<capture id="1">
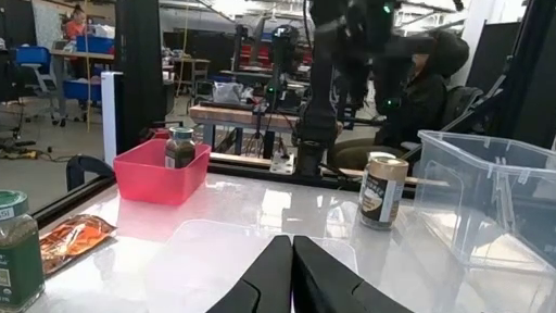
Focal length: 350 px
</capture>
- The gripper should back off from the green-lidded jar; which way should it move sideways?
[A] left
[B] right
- [B] right
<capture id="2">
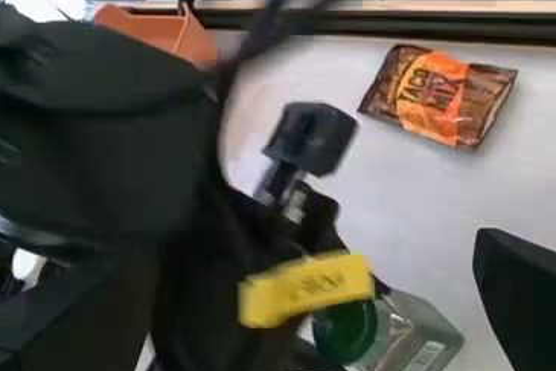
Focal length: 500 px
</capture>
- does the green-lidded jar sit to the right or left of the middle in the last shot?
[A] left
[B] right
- [B] right
